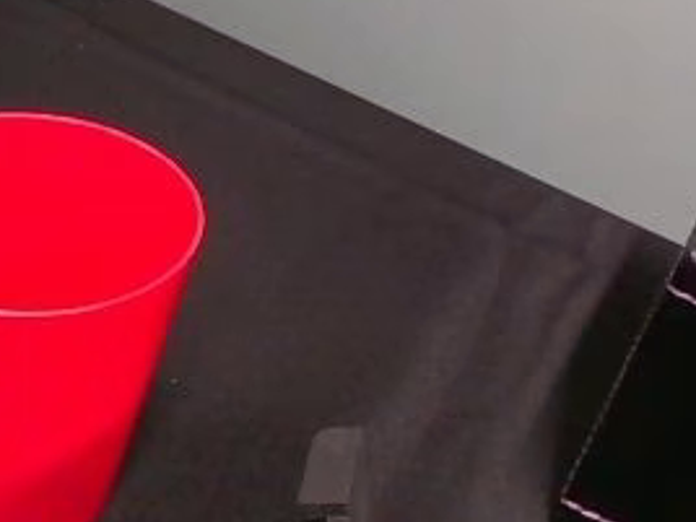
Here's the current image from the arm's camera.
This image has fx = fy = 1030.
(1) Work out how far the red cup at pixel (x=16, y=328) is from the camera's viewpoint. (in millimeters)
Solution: ~183mm
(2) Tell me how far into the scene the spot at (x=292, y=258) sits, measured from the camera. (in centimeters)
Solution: ~34.7cm
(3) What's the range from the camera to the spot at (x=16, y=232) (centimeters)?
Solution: ~24.6cm
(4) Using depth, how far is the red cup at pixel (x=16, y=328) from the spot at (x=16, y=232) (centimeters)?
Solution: ~6.8cm
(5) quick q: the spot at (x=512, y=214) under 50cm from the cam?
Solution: yes
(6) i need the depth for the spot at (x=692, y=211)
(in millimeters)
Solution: ~707mm
